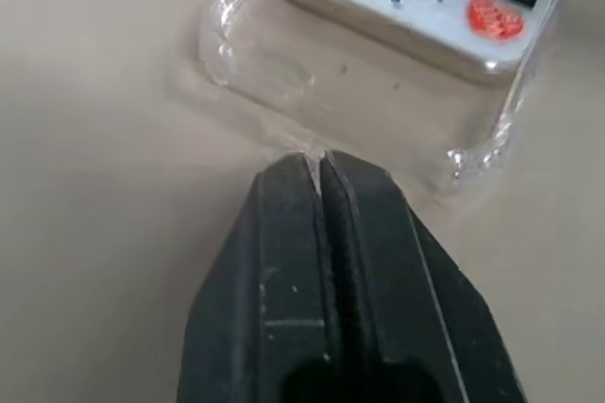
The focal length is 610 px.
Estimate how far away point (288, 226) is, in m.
0.07
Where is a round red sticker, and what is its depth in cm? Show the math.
Pixel: (496, 20)
Edges: (470, 6), (517, 34)
Span in the image = sqrt((517 - 470)**2 + (34 - 6)**2) = 55 px
Actual span ~ 1.0 cm
Distance = focal length * actual span / span in the image = 610 * 1.0 / 55 = 11.1 cm
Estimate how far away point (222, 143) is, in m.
0.11
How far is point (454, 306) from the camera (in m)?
0.06
